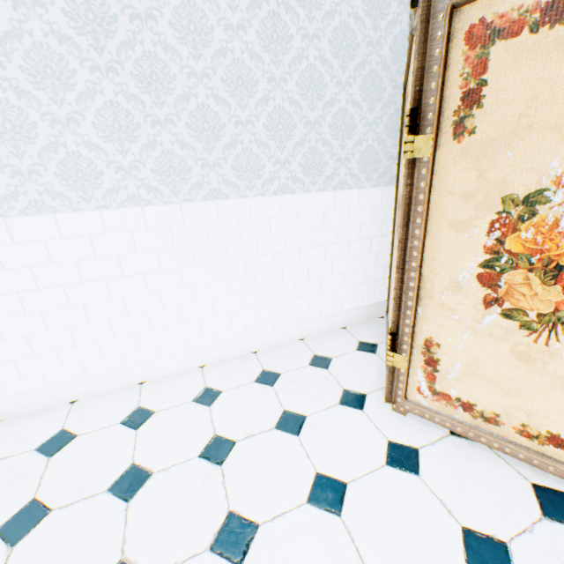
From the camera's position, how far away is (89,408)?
1.79 m

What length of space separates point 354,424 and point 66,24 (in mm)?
2446

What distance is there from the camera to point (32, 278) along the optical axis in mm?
1579

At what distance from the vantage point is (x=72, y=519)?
3.92 feet

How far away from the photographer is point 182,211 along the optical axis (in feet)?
5.75

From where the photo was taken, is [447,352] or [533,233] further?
[447,352]

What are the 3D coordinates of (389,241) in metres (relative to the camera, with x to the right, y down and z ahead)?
(0.93, -0.34, 2.42)

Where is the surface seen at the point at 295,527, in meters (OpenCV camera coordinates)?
(0.05, 0.97, 1.12)

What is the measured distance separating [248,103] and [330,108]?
56 cm

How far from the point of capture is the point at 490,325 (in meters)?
1.19

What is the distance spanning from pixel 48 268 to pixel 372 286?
2309mm

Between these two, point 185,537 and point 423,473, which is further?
point 423,473

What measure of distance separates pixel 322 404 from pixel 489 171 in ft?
4.65

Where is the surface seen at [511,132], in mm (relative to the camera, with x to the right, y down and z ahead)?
(785, -511, 964)

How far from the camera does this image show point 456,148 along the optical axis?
1.07 m

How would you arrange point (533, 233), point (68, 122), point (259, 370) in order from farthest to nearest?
point (259, 370)
point (68, 122)
point (533, 233)

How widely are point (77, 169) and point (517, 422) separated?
2.46m

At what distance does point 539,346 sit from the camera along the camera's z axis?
3.62 ft

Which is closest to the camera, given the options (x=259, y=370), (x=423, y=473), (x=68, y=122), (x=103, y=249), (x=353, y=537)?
(x=353, y=537)

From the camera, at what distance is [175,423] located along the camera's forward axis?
1634 mm

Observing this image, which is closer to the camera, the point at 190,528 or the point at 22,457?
the point at 190,528

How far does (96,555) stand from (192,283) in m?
1.34

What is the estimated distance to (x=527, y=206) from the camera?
100 centimetres
